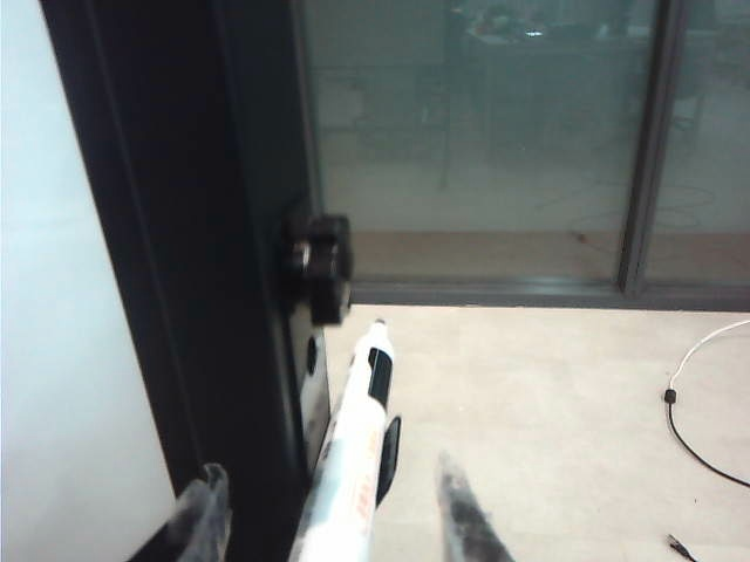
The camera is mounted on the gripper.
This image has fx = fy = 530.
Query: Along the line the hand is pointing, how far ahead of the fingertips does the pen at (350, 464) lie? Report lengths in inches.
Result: About 0.7 inches.
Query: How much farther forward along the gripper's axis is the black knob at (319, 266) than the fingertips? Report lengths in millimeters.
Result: 25 millimeters.
